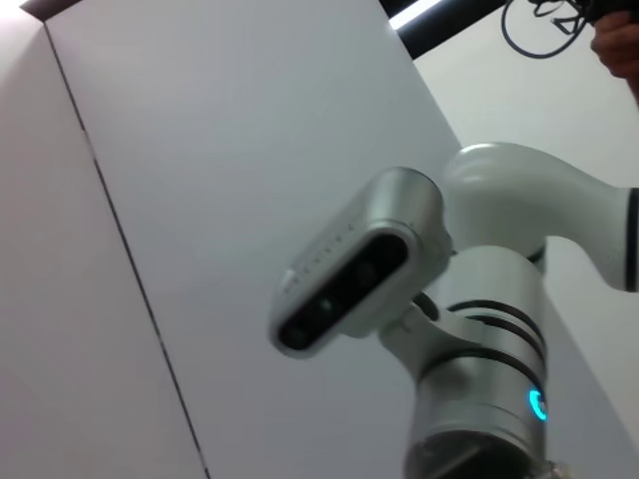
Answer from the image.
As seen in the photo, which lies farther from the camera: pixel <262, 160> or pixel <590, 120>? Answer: pixel <590, 120>
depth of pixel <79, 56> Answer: 119 cm
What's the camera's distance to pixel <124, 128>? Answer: 114 cm
